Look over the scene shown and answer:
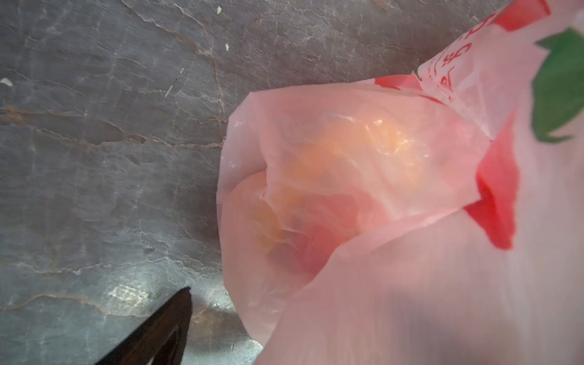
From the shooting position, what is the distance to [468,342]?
10.2 centimetres

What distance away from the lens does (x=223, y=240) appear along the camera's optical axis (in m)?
0.151

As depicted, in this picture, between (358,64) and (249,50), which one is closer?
(249,50)

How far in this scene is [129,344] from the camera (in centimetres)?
6.5

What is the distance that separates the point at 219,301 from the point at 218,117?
0.433ft

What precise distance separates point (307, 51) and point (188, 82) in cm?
10.9

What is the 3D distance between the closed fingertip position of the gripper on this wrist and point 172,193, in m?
0.110

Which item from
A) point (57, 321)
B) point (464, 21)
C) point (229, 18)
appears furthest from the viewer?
point (464, 21)

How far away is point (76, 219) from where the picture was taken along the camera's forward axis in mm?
132

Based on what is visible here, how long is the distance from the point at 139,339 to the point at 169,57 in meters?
0.167

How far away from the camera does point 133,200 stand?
0.142 m

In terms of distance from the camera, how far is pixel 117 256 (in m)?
0.137

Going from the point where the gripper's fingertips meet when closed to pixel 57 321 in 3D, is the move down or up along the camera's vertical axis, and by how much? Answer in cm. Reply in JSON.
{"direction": "down", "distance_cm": 3.0}

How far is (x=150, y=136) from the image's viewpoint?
14.8cm

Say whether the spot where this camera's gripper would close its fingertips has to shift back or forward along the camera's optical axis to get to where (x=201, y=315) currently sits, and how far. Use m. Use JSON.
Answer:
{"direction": "forward", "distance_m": 0.056}

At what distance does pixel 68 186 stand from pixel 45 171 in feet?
0.049

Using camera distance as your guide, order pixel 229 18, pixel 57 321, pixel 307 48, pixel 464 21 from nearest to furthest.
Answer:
pixel 57 321
pixel 229 18
pixel 307 48
pixel 464 21

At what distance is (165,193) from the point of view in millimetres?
148

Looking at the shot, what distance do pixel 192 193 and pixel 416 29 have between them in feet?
0.956

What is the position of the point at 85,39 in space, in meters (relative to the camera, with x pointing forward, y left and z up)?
(0.140, 0.139, 0.090)

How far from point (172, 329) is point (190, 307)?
18mm

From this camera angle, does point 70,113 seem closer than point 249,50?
Yes

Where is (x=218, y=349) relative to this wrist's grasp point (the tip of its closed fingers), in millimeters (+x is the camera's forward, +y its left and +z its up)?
(58, 52, -66)

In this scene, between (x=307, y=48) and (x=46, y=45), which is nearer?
(x=46, y=45)

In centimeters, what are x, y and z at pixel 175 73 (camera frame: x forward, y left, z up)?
(15.6, 8.7, 7.6)

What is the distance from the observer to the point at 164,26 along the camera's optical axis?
0.155 metres

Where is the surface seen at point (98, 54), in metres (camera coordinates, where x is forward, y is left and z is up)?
(0.141, 0.132, 0.082)
